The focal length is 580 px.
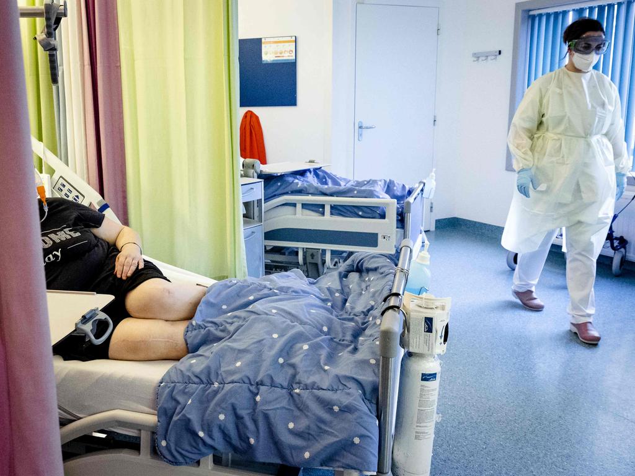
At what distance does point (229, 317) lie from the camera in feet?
6.01

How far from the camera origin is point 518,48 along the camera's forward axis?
16.8 feet

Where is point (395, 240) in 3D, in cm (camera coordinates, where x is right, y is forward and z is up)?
(44, 331, -2)

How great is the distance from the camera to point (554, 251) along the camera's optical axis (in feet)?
16.8

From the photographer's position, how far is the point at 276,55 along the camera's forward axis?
5035 millimetres

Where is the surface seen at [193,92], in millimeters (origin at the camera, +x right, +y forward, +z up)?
(-614, 2871, 721)

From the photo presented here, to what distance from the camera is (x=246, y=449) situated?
146 cm

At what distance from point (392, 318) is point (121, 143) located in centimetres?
218

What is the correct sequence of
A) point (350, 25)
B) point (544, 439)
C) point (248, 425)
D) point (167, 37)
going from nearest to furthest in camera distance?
1. point (248, 425)
2. point (544, 439)
3. point (167, 37)
4. point (350, 25)

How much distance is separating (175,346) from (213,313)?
0.60ft

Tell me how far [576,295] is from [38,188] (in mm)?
2799

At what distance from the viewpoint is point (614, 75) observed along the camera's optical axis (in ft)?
14.9

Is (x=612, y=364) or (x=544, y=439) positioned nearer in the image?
(x=544, y=439)

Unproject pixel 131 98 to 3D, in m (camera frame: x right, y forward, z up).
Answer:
(-0.95, 2.97, 0.71)

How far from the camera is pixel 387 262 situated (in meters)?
2.28

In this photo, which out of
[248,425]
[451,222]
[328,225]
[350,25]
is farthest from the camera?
[451,222]

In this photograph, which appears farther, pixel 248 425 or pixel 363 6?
pixel 363 6

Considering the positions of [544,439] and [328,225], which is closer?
[544,439]

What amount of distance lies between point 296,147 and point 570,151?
99.2 inches

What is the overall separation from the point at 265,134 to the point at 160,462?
4055 millimetres

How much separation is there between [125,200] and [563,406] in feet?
7.81

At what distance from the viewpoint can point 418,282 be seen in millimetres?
2334

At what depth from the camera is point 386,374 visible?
1349 mm
